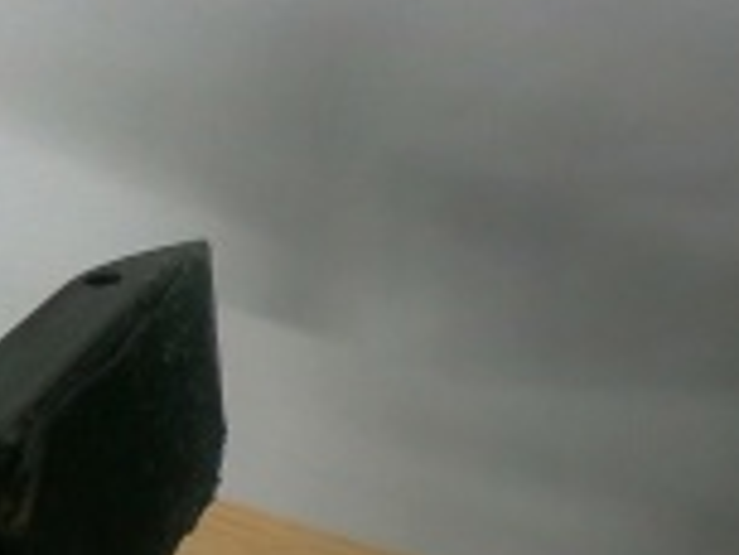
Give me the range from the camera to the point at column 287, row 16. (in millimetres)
118 mm
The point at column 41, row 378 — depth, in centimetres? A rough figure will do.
7 cm
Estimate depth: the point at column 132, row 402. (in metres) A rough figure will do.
0.08 m
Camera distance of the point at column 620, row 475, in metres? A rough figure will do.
0.12 m
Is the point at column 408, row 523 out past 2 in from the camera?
yep
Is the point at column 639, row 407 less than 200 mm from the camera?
yep
